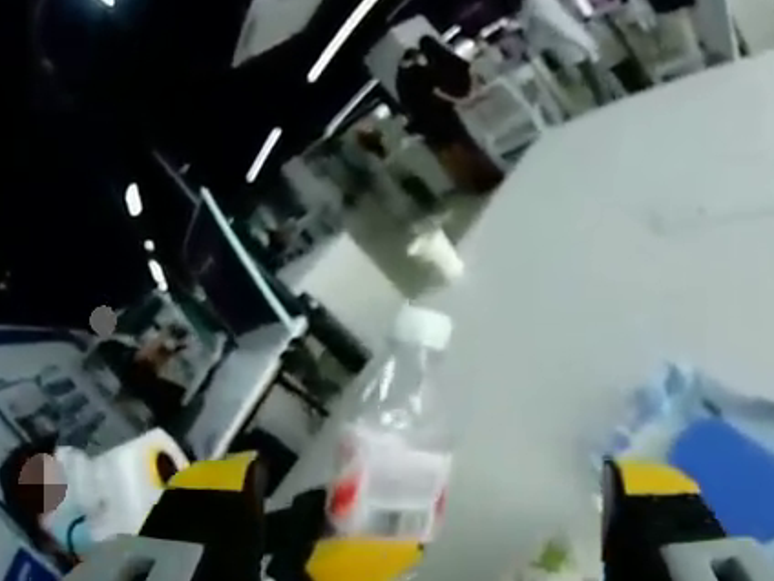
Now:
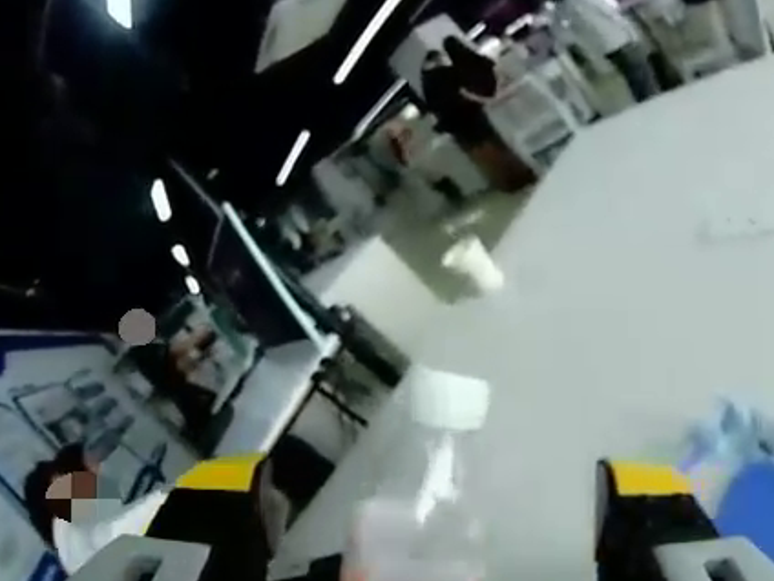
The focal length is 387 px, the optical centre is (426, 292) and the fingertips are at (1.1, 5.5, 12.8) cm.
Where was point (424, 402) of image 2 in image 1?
[403, 325]
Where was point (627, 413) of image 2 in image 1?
[576, 384]
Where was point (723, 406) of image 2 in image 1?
[667, 368]
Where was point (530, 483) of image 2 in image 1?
[486, 447]
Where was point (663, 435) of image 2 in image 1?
[610, 399]
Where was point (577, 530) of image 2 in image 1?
[533, 488]
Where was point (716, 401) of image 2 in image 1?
[660, 363]
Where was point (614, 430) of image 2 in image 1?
[565, 399]
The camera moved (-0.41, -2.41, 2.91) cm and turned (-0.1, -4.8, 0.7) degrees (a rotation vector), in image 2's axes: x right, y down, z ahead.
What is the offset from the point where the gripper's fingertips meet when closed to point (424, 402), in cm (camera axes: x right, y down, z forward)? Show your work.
Same point in image 1: (403, 325)
Lens distortion: small
With the camera's turn undone = (403, 325) rotated by (0.1, 4.8, -0.7) degrees = (436, 324)
Disparity in y = 324 - 402 = -78 px
Pixels from centre = 324 - 292 = 32 px
Depth = (focal length * move down - pixels from centre * move ahead) / disparity = (387 * (-2.41) - 32 * 2.91) / (-78) = (-932.67 - 93.12) / (-78) = -1025.79 / (-78) = 13.2 cm
Right of the camera ≈ -0.1 cm
Down from the camera ≈ 3.9 cm
Offset = (right, down, depth) - fingertips = (-0.1, 3.9, 13.2) - (1.1, 5.5, 12.8) = (-1.2, -1.6, 0.4) cm
Between the fingers? maybe
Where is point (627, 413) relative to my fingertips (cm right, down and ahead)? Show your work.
Same point in image 1: (576, 384)
Lens distortion: too large to triangulate
Estimated depth ≈ 29.2 cm
Right of the camera ≈ 17.4 cm
Down from the camera ≈ 10.6 cm
Offset = (right, down, depth) - fingertips = (17.4, 10.6, 29.2) - (1.1, 5.5, 12.8) = (16.3, 5.1, 16.4) cm
Between the fingers? no
